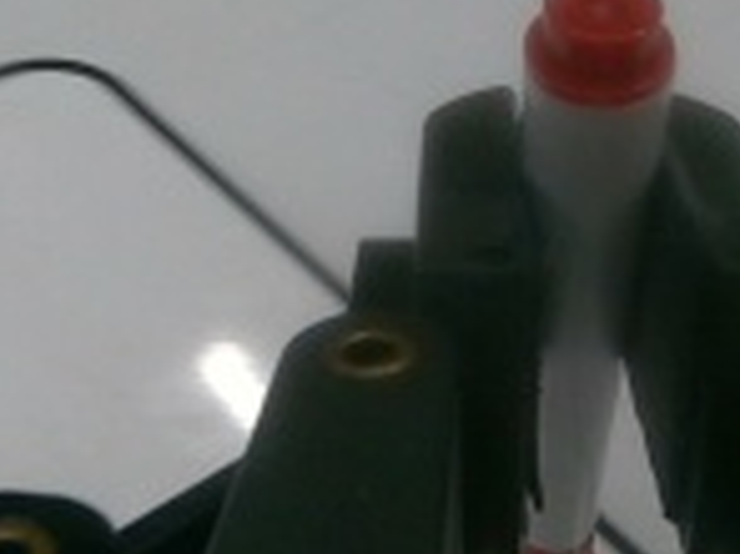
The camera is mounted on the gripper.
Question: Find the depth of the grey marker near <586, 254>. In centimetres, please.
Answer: 9.2cm

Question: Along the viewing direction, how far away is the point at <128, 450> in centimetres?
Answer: 18.4cm

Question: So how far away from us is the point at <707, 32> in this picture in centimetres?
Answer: 27.8cm

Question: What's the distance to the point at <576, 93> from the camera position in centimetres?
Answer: 8.2cm

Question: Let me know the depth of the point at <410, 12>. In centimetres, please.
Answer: 27.3cm

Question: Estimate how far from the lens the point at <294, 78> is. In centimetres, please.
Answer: 25.2cm

